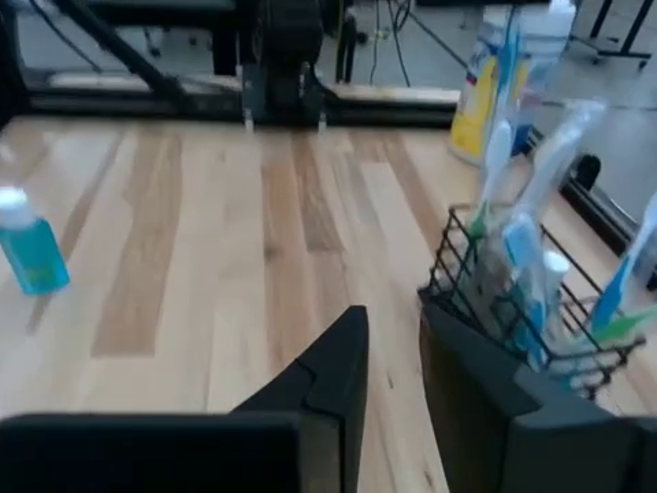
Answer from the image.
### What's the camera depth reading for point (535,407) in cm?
about 5.9 centimeters

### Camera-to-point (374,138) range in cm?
about 66.9 centimeters

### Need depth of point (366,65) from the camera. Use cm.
about 331.9 centimeters

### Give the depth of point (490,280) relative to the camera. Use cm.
about 30.7 centimeters

